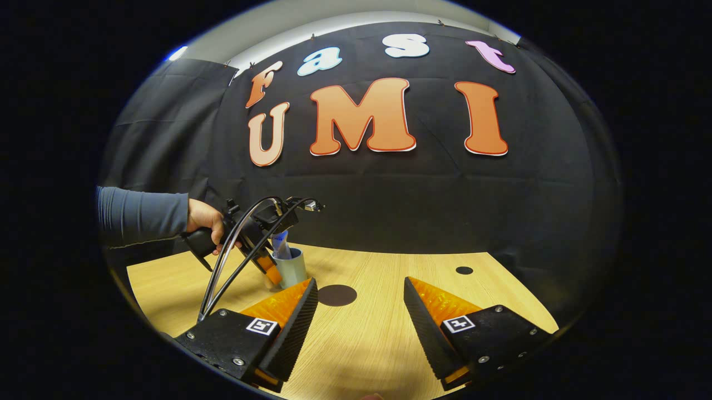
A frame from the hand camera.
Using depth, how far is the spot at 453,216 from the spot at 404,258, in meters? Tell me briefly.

Between the spot at 453,216 and the spot at 404,258, the distance is 0.221 m.

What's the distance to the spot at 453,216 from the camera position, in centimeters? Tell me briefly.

The spot at 453,216 appears at a camera distance of 50.4 cm.

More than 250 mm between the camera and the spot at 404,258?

yes

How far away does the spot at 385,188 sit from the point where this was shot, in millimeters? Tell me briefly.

In camera coordinates, the spot at 385,188 has a depth of 549 mm.

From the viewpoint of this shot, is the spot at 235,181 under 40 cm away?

no

